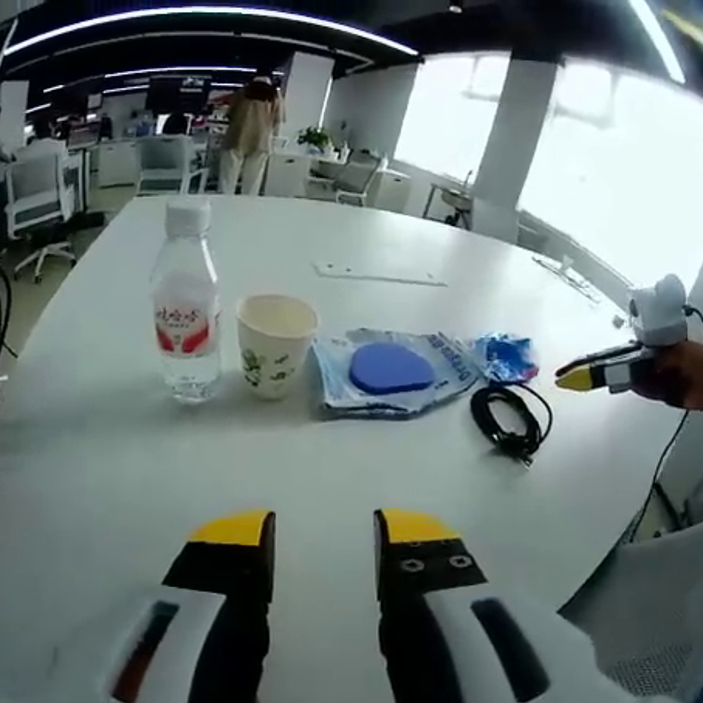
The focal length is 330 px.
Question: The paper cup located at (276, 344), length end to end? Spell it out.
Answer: Four inches

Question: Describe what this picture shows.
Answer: A gripper with yellow-tipped jaws faces a white table holding a bottle, a cup, blue and white packaging, a blue oval object and a coiled black cable, with an office and a standing person in the background.

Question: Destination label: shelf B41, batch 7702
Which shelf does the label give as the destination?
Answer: Shelf B41

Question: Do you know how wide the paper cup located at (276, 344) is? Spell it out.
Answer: Two inches

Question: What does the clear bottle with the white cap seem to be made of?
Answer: Clear plastic

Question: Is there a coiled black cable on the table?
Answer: Yes, there is.

